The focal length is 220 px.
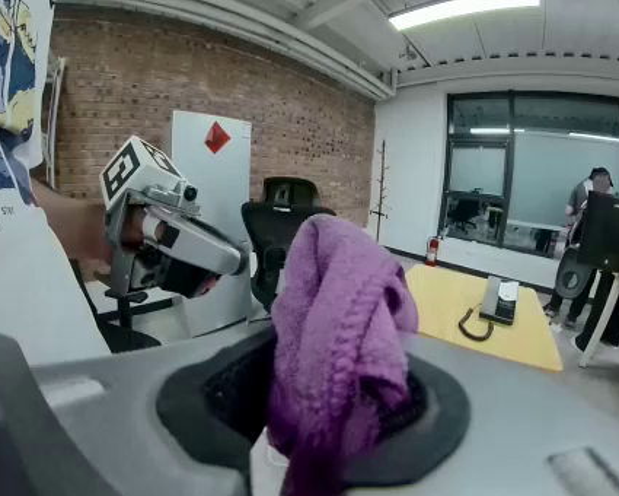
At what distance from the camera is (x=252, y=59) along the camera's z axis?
155.5 centimetres

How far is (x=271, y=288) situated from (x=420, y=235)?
2.46 meters

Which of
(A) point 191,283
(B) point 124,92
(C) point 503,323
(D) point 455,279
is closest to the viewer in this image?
(A) point 191,283

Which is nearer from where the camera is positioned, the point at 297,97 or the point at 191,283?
the point at 191,283

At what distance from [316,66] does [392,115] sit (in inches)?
56.48

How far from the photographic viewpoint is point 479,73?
1714 mm

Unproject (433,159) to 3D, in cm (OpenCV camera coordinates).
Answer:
(164.2, -113.5, 253.8)

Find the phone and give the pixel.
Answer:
(498, 301)

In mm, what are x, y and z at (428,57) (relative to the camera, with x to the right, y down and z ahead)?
(1463, -2278, 1902)

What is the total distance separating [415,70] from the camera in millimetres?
2234

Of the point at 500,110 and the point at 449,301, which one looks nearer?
the point at 449,301

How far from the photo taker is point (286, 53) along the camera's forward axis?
166.1cm

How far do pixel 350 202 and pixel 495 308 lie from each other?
2563mm

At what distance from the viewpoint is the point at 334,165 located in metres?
2.59

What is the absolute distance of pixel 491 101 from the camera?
1995 millimetres

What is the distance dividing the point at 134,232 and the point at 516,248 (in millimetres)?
3435

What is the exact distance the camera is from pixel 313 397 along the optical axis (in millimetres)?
75

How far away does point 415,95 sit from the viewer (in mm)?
2445
